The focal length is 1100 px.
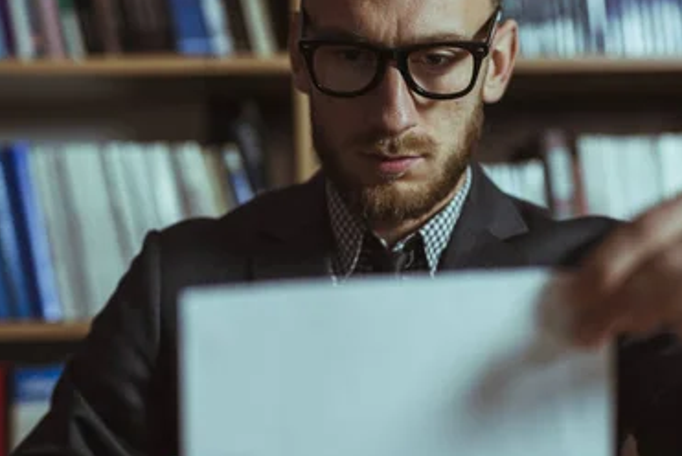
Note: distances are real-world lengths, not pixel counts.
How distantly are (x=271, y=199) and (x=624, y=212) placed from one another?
30.8 inches

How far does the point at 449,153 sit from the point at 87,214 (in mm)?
887

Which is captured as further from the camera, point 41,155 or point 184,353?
point 41,155

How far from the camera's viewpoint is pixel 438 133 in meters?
1.01

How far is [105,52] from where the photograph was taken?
1760mm

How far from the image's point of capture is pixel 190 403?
55cm

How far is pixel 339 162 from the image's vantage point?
3.43 ft

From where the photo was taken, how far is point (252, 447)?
55cm

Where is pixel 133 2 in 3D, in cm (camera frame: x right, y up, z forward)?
(-33, 36, 177)

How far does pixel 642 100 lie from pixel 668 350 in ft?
3.92

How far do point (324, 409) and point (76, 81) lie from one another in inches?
55.1

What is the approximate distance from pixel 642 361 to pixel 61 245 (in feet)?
3.53

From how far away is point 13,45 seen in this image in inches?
69.1

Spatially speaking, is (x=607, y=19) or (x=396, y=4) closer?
(x=396, y=4)

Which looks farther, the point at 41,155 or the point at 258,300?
the point at 41,155

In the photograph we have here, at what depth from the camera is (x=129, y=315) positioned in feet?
3.66

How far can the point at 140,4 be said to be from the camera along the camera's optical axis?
176 cm

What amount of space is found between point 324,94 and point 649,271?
1.68 ft

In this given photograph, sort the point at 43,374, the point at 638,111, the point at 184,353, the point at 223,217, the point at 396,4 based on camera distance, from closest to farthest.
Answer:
the point at 184,353, the point at 396,4, the point at 223,217, the point at 43,374, the point at 638,111

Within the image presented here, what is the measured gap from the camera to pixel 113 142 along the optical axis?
2.02 metres

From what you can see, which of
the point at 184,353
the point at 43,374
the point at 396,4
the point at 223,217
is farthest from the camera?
the point at 43,374

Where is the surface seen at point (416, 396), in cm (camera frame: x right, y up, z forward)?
(4, -8, 54)

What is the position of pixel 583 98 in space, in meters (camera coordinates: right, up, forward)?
(0.45, 0.24, 2.01)
